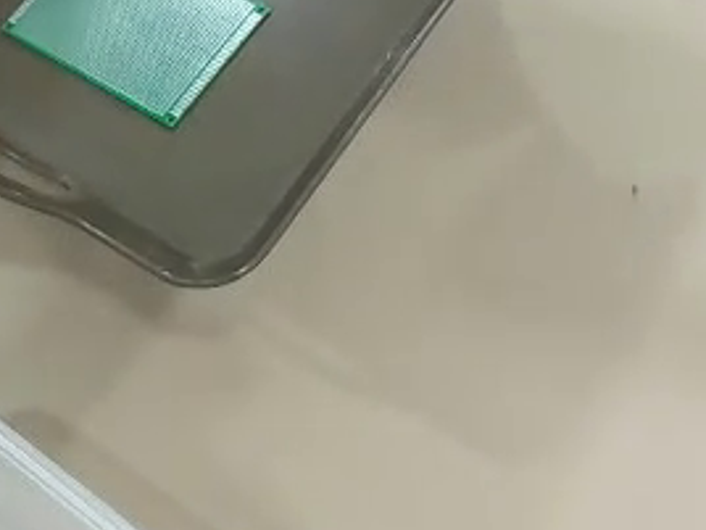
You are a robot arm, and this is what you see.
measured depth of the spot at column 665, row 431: 566mm.
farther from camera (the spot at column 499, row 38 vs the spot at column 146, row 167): The spot at column 499, row 38.
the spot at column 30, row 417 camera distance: 563mm.
